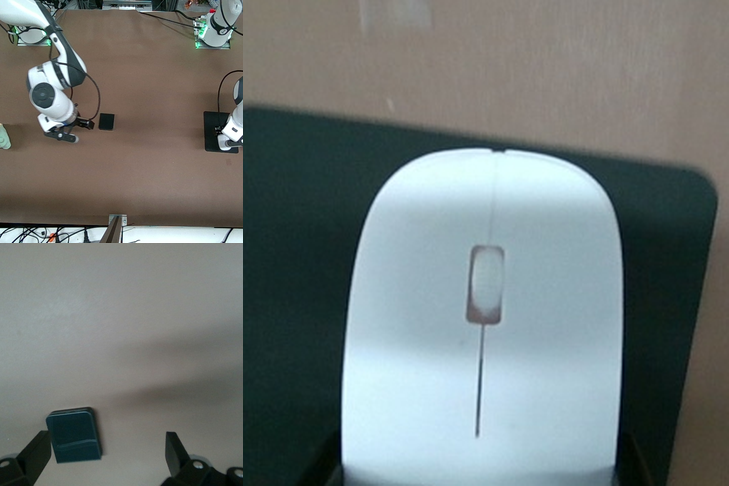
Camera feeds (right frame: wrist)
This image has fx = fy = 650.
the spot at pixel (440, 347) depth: 13.7 cm
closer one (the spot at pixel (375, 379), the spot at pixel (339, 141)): the spot at pixel (375, 379)
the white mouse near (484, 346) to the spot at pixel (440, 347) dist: 0.9 cm
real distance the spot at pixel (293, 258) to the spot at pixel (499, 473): 11.4 cm
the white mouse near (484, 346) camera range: 13.6 cm
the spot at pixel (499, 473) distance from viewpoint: 13.7 cm
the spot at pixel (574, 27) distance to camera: 20.0 cm
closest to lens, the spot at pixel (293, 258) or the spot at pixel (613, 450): the spot at pixel (613, 450)
